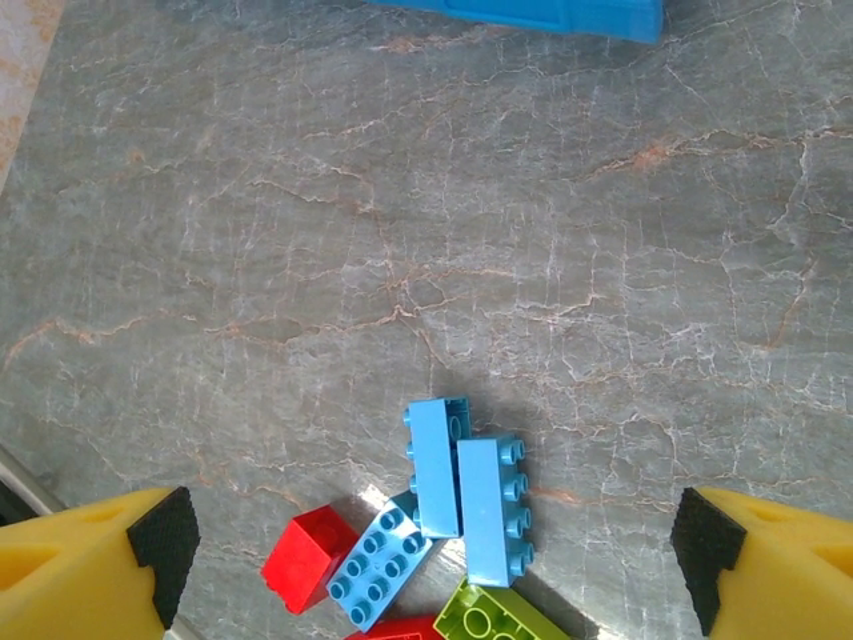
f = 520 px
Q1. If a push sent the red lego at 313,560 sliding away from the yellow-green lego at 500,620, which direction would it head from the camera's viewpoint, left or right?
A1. left

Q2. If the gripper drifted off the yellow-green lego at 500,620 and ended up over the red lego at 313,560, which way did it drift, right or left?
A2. left

